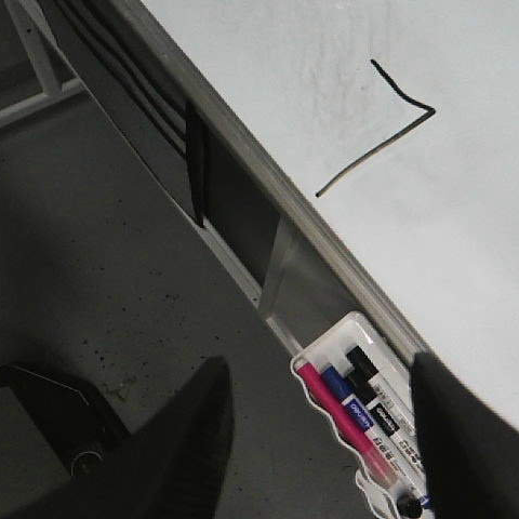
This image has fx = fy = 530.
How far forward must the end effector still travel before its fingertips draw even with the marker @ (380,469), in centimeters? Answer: Projected onto the approach axis, the distance from the fingertips to the marker @ (380,469) comes to 26.3 centimeters.
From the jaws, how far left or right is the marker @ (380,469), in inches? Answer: The lateral move that lines the hand up with the marker @ (380,469) is 2.0 inches right.
